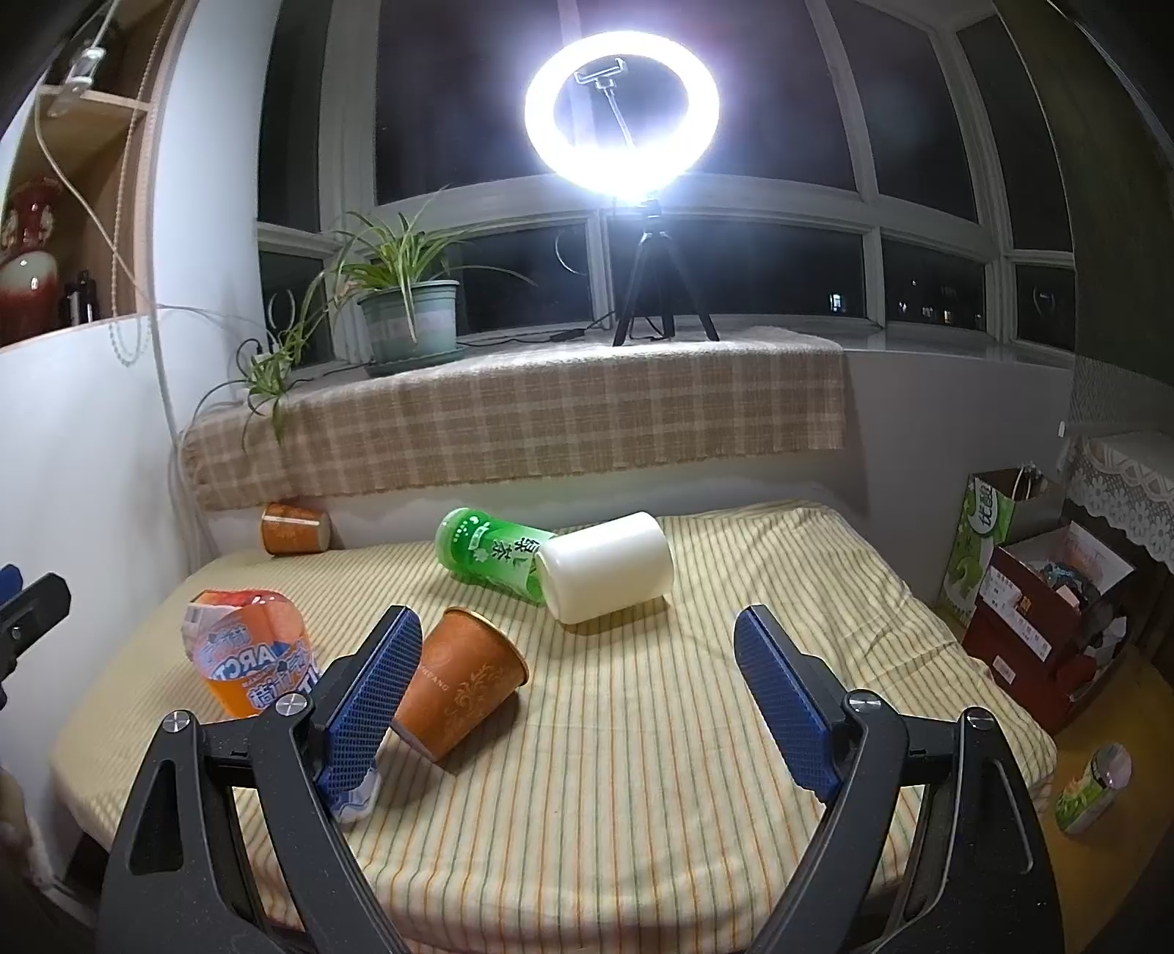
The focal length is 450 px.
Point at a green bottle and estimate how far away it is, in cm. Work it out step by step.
Location: (492, 554)
Opposite edges: (485, 586), (504, 520)
Size in pixels = √((504 − 485)² + (586 − 520)²) = 69 px
Physical size ≈ 6.4 cm
Depth = focal length × physical size / size in pixels = 450 × 6.4 / 69 = 41.7 cm
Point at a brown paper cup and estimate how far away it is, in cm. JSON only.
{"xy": [458, 682], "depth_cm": 23.5}
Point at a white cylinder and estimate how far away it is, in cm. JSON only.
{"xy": [608, 564], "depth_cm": 33.6}
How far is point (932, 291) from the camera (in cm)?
109.6
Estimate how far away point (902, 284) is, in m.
1.094
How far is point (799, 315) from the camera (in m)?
1.180
